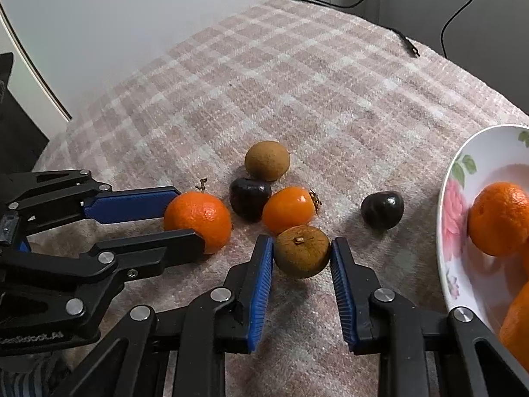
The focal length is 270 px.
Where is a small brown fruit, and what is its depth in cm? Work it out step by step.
Pixel: (302, 248)
Endpoints: (300, 278), (303, 225)
Span in pixels = √((303 - 300)² + (278 - 225)²) = 53 px
Physical span ≈ 2.4 cm
Distance = focal length × physical span / span in pixels = 270 × 2.4 / 53 = 12.2 cm
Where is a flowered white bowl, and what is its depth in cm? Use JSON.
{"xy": [521, 156], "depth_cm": 14.0}
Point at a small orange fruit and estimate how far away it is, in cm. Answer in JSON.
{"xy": [500, 216], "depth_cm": 10.2}
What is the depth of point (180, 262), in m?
0.114
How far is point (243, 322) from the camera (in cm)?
7.1
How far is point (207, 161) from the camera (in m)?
0.181
